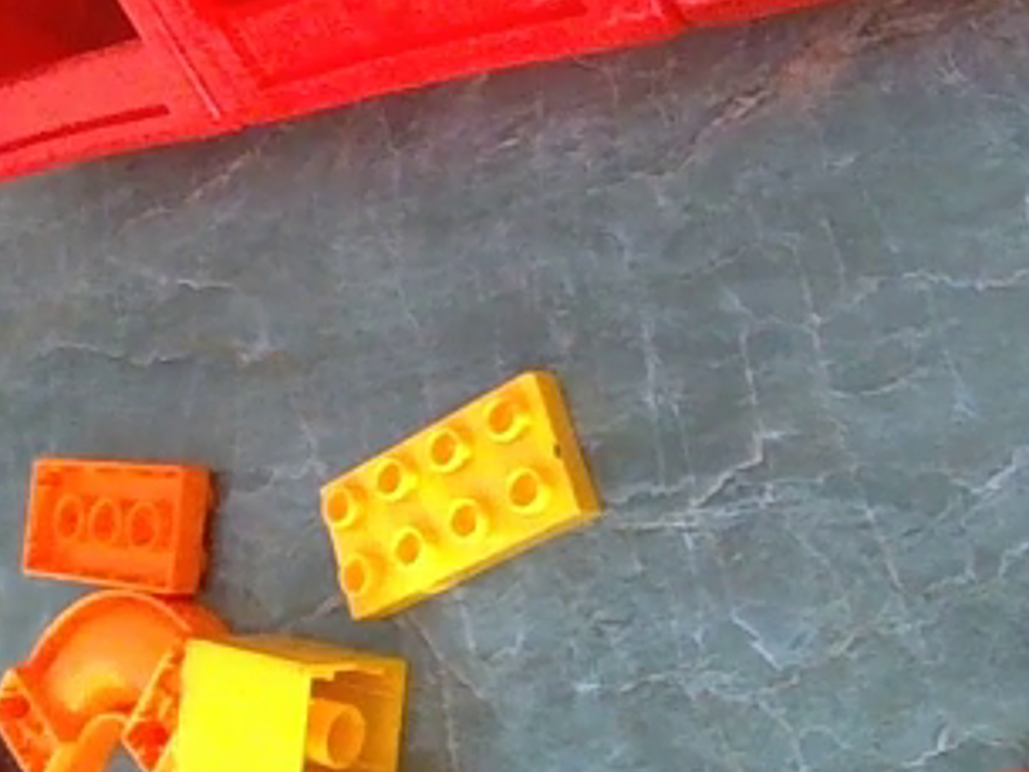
**Question:** From this vantage point, how far off is the orange lego located at (119, 524)?
**Answer:** The orange lego located at (119, 524) sits about 13.6 inches away.

**Question:** Do you know how wide the orange lego located at (119, 524) is?
**Answer:** roughly 1.3 inches

